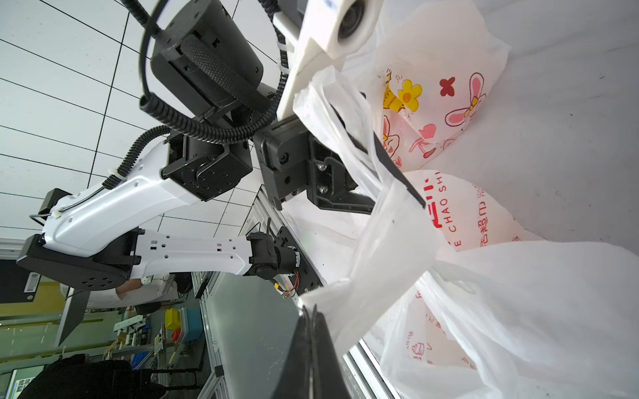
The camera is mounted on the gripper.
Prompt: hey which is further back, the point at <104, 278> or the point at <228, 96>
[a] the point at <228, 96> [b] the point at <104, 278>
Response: [b] the point at <104, 278>

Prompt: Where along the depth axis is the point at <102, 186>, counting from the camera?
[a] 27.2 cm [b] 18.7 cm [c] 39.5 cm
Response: [a] 27.2 cm

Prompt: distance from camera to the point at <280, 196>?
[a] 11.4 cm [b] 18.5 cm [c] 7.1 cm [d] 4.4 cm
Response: [b] 18.5 cm

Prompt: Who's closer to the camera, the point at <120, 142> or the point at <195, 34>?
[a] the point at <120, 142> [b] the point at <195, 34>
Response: [b] the point at <195, 34>

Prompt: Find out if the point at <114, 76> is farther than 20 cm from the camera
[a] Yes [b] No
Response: [a] Yes

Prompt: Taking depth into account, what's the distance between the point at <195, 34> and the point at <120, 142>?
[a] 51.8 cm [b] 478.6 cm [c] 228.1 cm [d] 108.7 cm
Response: [a] 51.8 cm

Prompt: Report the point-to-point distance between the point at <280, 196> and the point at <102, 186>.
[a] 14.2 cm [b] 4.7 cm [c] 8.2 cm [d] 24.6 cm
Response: [d] 24.6 cm

